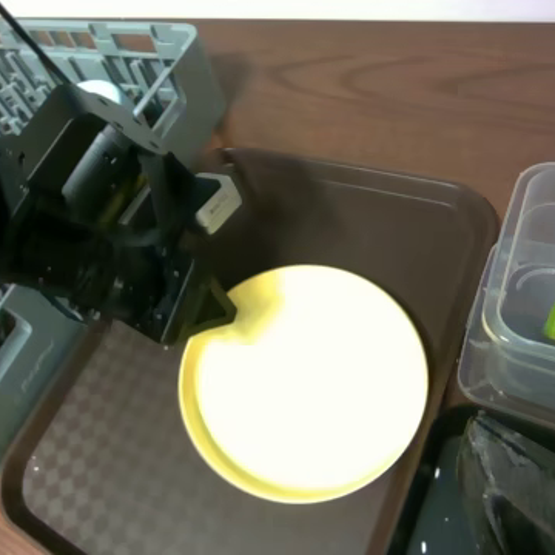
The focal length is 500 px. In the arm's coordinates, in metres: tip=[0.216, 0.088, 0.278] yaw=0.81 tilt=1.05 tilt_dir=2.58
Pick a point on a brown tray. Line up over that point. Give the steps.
Brown tray: pixel (113, 492)
Where the gripper would land: below the image
Offset right in the image ≈ -0.173 m
Offset up in the image ≈ 0.051 m
Image right, in the arm's axes = (cos(yaw), sin(yaw)) = (cos(0.81), sin(0.81)) = (0.689, 0.724)
Image up, in the arm's axes = (-sin(yaw), cos(yaw)) = (-0.724, 0.689)
Move = offset right × image right + offset up × image up = -0.173 × (0.689, 0.724) + 0.051 × (-0.724, 0.689) = (-0.156, -0.090) m
New position = tip + move = (0.216, 0.088) + (-0.156, -0.090) = (0.060, -0.002) m
Distance to move = √((-0.156)² + (-0.090)²) = 0.180 m
Lined up before the move (within 0.02 m)? 0.180 ≥ 0.02, so no
